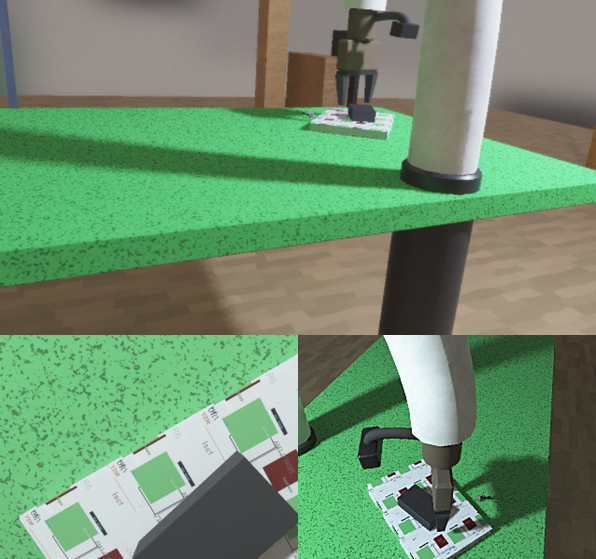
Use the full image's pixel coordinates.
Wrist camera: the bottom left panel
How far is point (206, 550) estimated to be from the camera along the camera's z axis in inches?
4.98

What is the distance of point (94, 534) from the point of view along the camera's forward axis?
0.156 metres

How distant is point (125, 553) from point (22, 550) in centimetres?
6.8

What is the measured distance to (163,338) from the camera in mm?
152

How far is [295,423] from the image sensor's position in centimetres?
13.2

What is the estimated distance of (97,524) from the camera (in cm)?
15.5

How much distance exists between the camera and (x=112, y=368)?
0.519ft

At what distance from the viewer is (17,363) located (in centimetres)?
16.6

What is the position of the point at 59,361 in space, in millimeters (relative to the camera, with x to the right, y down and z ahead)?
(-49, -47, 162)

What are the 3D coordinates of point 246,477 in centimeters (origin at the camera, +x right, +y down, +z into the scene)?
(4.4, 1.4, 12.0)

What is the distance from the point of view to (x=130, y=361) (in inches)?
6.15

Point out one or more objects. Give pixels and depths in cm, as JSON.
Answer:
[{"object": "block", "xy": [214, 533], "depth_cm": 12.5}, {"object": "book", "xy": [297, 454], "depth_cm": 13.4}]
